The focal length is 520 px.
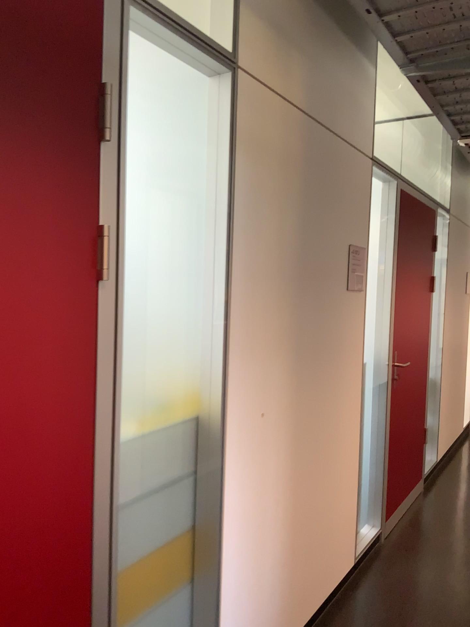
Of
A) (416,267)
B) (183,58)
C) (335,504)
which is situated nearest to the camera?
(183,58)

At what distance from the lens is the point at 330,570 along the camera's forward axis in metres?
2.49

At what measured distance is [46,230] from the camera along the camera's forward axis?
103cm

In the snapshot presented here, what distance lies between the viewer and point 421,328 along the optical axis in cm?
368

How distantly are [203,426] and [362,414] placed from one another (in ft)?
4.60

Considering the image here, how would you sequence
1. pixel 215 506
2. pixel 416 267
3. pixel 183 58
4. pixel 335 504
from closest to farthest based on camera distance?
pixel 183 58 < pixel 215 506 < pixel 335 504 < pixel 416 267

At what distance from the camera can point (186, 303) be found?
1.61 m

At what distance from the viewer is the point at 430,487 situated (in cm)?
393

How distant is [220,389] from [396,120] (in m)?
3.77

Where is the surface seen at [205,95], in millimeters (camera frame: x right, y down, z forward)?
(-95, -673, 1626)

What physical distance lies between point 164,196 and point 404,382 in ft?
8.03

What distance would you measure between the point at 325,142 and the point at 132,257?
3.88ft

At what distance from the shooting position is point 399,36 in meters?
1.71

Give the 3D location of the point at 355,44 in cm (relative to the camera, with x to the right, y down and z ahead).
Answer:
(55, -123, 239)

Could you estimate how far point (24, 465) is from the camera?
102 cm

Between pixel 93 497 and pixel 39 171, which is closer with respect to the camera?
pixel 39 171

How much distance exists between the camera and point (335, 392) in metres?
2.41

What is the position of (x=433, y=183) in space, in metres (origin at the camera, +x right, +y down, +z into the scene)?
(1.65, -1.07, 4.36)

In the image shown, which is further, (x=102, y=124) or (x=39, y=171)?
(x=102, y=124)

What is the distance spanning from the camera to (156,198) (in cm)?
143

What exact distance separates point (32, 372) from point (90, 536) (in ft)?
1.39

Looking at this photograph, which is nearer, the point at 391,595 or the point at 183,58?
the point at 183,58

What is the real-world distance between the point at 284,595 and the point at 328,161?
1.76 meters
